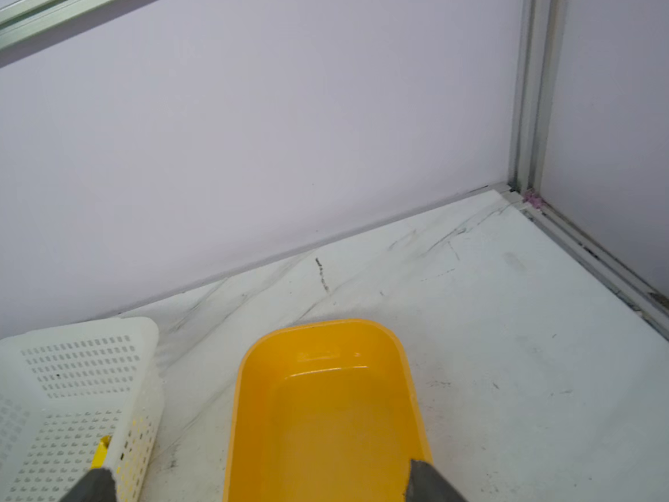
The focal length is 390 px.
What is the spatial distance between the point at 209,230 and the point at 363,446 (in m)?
0.359

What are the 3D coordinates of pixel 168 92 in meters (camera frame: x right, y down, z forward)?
(-0.208, -0.185, 0.455)

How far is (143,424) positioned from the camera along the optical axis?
35.8 cm

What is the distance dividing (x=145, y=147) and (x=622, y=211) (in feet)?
1.899

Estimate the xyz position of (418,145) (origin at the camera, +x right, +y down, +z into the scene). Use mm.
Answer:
(112, -140, 595)

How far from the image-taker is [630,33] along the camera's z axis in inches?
17.66

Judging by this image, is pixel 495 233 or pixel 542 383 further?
pixel 495 233

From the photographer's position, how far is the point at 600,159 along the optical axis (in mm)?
528

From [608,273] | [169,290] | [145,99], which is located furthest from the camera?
[169,290]

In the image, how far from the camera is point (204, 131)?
49.3cm

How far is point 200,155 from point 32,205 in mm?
251

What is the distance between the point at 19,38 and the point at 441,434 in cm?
56.6

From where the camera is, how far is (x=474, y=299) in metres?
0.489

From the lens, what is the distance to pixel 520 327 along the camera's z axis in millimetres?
453

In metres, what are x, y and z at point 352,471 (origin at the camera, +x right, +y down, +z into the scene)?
(0.014, 0.190, 0.361)

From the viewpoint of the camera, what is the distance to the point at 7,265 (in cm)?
51.0

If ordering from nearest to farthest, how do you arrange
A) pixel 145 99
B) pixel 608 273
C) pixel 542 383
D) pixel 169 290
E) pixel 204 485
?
pixel 204 485 → pixel 542 383 → pixel 145 99 → pixel 608 273 → pixel 169 290

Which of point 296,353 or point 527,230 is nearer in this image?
point 296,353

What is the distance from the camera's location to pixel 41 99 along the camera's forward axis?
1.354 feet

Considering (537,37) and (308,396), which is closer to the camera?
(308,396)

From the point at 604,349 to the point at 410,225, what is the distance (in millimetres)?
261

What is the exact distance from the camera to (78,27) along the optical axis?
38.9 cm

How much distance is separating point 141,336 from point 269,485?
19.8 centimetres
